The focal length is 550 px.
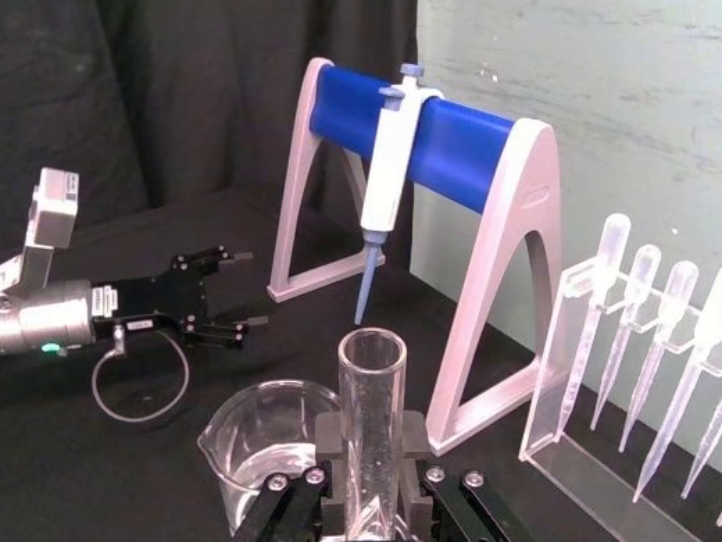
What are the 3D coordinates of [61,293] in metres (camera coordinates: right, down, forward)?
(-0.249, 0.019, 0.440)

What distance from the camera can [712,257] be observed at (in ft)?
2.309

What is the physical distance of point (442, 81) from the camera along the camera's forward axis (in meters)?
0.960

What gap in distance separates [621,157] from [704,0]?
201mm

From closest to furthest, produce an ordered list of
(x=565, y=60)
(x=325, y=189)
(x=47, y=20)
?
(x=47, y=20), (x=565, y=60), (x=325, y=189)

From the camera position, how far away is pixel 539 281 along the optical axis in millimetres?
471

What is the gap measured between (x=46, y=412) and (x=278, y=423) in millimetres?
267

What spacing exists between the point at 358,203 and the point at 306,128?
0.137 metres

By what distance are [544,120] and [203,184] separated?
0.564m

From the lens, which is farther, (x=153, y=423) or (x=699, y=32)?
(x=699, y=32)

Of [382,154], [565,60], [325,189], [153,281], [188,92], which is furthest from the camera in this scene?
[325,189]

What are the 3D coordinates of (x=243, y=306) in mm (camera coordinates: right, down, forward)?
(-144, 43, 665)

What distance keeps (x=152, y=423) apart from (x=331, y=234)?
0.400 m

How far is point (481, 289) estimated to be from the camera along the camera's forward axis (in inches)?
16.21

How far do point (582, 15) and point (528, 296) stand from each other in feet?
1.533

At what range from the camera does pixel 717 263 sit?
70.3 centimetres

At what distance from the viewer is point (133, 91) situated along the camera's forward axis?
79.8 centimetres

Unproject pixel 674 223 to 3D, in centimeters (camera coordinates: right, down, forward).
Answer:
(40.4, -6.2, 72.7)

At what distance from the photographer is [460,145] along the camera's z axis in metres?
0.424

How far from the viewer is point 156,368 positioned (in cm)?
56.3

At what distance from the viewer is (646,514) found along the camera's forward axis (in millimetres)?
433

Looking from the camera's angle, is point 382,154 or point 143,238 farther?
point 143,238

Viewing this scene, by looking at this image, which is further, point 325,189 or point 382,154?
point 325,189
